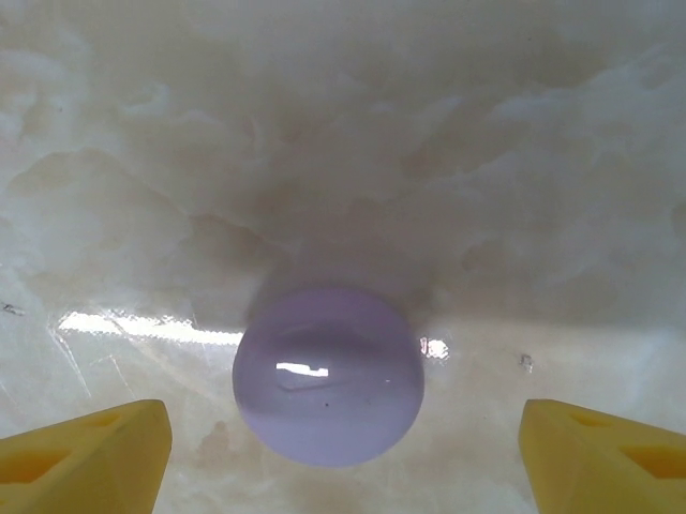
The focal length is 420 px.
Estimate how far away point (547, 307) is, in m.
0.116
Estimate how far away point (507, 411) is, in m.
0.126
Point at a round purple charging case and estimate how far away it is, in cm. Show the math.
Position in the image: (329, 372)
Endpoints: (233, 377), (422, 377)
Apparent size = 422 - 233 = 189 px
Actual size ≈ 4.7 cm
Depth = focal length × actual size / apparent size = 420 × 4.7 / 189 = 10.4 cm
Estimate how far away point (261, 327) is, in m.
0.105
